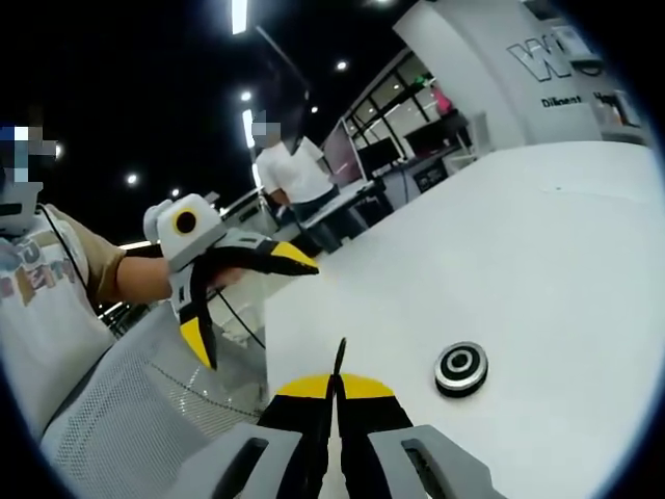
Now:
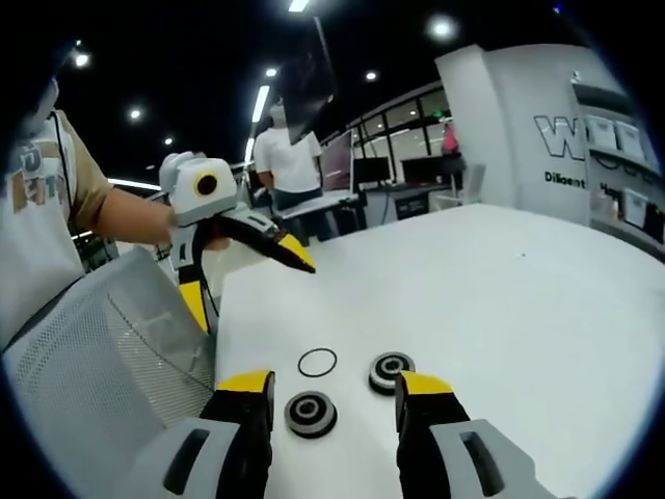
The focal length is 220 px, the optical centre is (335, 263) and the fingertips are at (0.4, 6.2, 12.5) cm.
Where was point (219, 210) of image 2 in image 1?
[210, 243]
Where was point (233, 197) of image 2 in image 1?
[219, 225]
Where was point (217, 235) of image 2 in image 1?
[220, 268]
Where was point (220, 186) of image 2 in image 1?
[201, 220]
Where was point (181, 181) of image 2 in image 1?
[161, 228]
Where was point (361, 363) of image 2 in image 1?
[423, 366]
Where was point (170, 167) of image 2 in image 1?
[150, 220]
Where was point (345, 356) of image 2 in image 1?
[400, 361]
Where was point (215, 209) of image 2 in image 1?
[205, 243]
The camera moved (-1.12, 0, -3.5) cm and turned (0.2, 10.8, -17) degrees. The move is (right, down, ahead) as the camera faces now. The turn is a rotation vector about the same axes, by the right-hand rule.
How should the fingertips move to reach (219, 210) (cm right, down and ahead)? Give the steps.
In image 1: (210, 243)
Lens distortion: too large to triangulate
Depth by eye ≈ 22.3 cm
Right of the camera ≈ -13.3 cm
Down from the camera ≈ -6.1 cm
From the fingertips = (right, down, depth) − fingertips = (-13.3, -6.1, 22.3) − (0.4, 6.2, 12.5) = (-13.7, -12.3, 9.8) cm
Would closing now pinch that exact spot? no
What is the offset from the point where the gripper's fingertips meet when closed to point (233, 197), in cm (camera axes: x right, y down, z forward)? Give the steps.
In image 1: (219, 225)
Lens distortion: too large to triangulate
Depth by eye ≈ 22.3 cm
Right of the camera ≈ -11.6 cm
Down from the camera ≈ -7.6 cm
From the fingertips = (right, down, depth) − fingertips = (-11.6, -7.6, 22.3) − (0.4, 6.2, 12.5) = (-12.0, -13.8, 9.8) cm
Would closing now pinch that exact spot? no
